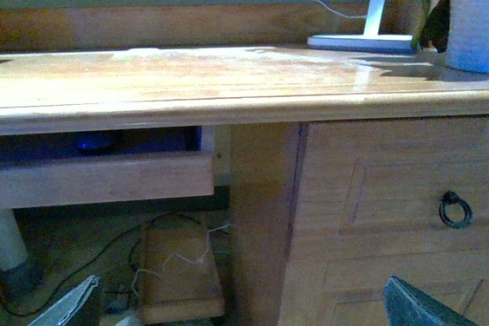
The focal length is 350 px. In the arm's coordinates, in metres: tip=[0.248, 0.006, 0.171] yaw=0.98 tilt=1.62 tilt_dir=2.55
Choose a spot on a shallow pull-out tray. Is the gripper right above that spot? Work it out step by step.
Shallow pull-out tray: at (73, 177)
Where the gripper would land: (238, 319)
Offset right in the picture ≈ -0.157 m
Offset up in the picture ≈ 0.262 m
Picture right, in the arm's axes = (cos(yaw), sin(yaw)) = (cos(0.98), sin(0.98)) = (0.557, 0.830)
Picture up, in the arm's axes = (-sin(yaw), cos(yaw)) = (-0.830, 0.557)
Move = offset right × picture right + offset up × picture up = -0.157 × (0.557, 0.830) + 0.262 × (-0.830, 0.557) = (-0.305, 0.016) m
Goal = tip + move = (0.248, 0.006) + (-0.305, 0.016) = (-0.057, 0.022) m
Distance to move = √((-0.305)² + 0.016²) = 0.305 m
Lined up (within 0.02 m)? 0.305 ≥ 0.02, so no
